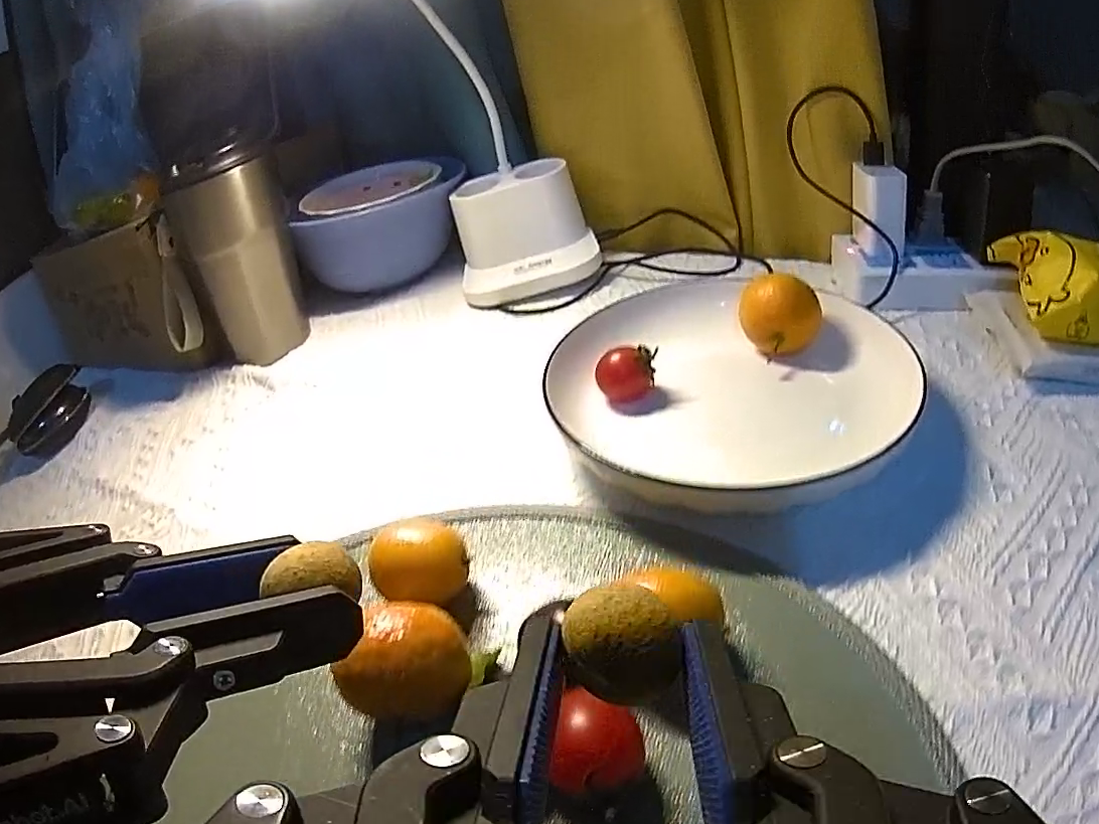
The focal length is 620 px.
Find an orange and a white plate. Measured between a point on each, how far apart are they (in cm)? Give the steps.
Orange: at (781, 315), depth ≈ 30.0 cm
White plate: at (737, 434), depth ≈ 27.8 cm
Difference in the image plane ≈ 6.8 cm
Depth difference = 30.0 − 27.8 = 2.2 cm
Distance = √(difference in the image plane² + depth difference²) = √(6.8² + 2.2²) = 7.1 cm
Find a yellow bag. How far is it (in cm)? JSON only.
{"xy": [1078, 302], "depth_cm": 25.8}
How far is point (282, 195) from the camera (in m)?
0.352
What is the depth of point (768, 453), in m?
0.266
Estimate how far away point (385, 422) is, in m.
0.324
